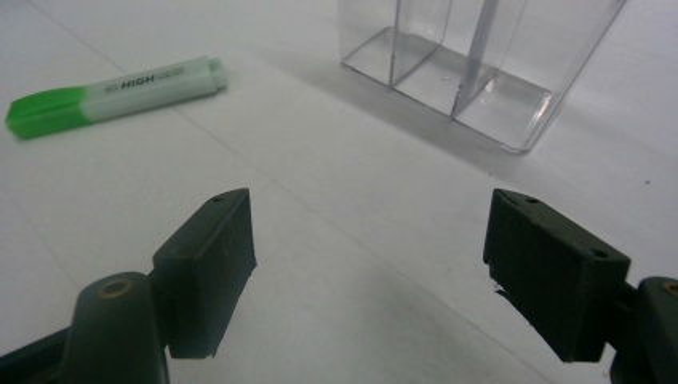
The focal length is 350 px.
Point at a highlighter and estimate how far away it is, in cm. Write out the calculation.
Location: (111, 95)
Opposite edges: (111, 80), (120, 116)
Apparent span = sqrt((120 - 111)^2 + (116 - 80)^2) = 37 px
Physical span ≈ 2.2 cm
Depth = focal length * physical span / apparent span = 350 * 2.2 / 37 = 20.8 cm
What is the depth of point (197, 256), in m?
0.065
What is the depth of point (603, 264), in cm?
6.5
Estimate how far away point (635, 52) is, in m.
0.223
